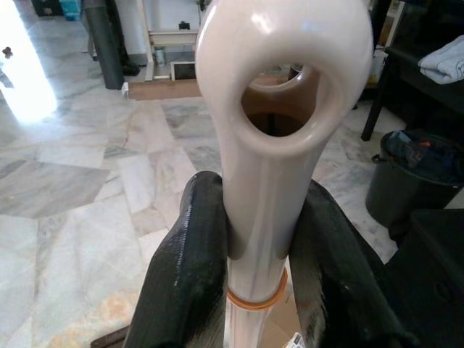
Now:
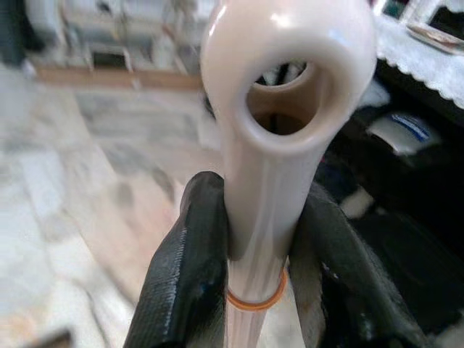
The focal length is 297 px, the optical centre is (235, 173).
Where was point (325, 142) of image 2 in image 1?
on the gripper
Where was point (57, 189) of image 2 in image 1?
[147, 188]
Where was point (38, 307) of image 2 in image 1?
[132, 292]
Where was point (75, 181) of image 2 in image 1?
[162, 180]
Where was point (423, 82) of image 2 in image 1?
out of view
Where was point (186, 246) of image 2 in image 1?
on the gripper
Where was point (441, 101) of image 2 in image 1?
out of view
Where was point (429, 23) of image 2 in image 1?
out of view
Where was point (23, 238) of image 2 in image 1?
[120, 230]
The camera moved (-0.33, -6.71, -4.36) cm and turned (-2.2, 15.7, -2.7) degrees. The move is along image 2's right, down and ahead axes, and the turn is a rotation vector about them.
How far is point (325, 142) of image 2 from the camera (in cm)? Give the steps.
In image 1: it moves with the camera, so can't triangulate
Depth ≈ 6.2 cm
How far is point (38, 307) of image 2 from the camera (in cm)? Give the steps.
In image 1: (132, 292)
Lens distortion: small
Without the rotation = (132, 292) rotated by (2.2, -15.7, 2.7) degrees = (25, 288)
Parallax in y = 288 - 307 = -19 px
Pixels from centre = 288 - 173 = 115 px
Depth = (focal length × move down - pixels from centre × move ahead) / parallax = (297 × (-6.71) - 115 × (-4.36)) / (-19) = (-1992.87 - (-501.4)) / (-19) = -1491.47 / (-19) = 78.5 cm
